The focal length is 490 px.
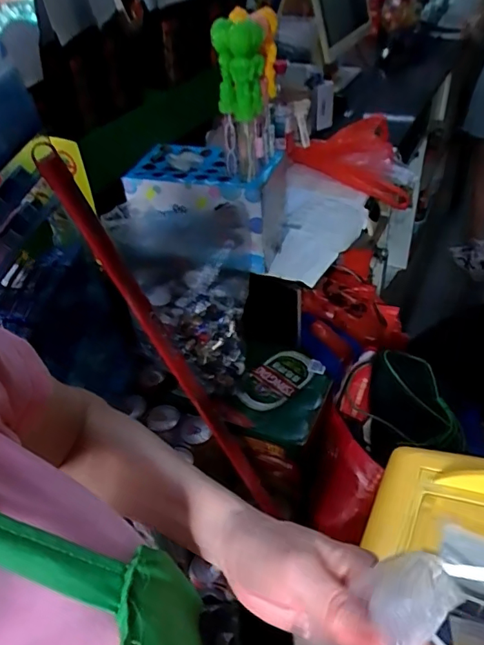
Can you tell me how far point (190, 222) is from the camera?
0.794 m

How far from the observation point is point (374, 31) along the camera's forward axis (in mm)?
1597

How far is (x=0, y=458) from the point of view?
9.11 inches

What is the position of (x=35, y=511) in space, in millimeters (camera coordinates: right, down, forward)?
(-95, 87, 227)

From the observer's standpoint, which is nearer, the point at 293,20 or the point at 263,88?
the point at 263,88

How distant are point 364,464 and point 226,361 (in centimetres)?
27.0

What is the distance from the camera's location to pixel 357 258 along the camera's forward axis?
1.273 meters

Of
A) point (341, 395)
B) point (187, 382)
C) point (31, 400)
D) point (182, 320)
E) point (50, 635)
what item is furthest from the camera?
point (341, 395)

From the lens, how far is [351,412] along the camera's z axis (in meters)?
0.857

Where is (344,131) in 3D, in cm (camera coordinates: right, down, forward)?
(21.3, -39.8, 102.8)

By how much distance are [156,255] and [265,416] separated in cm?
32.6

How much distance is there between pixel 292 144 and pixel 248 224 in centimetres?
48.1

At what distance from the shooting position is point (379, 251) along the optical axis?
4.313ft

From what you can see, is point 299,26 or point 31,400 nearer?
point 31,400

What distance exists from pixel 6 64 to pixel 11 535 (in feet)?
2.242

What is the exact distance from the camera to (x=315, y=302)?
101.4cm

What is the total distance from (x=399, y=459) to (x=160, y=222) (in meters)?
0.498

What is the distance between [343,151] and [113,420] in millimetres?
882

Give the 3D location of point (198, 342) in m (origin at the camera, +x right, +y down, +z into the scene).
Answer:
(-0.069, 0.032, 0.784)

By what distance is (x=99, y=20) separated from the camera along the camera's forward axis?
67.4 centimetres

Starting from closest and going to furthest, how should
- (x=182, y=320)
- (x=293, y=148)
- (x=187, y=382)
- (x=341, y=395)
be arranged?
(x=187, y=382) → (x=182, y=320) → (x=341, y=395) → (x=293, y=148)

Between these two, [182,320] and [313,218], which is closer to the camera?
[182,320]

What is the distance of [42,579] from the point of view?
201 mm
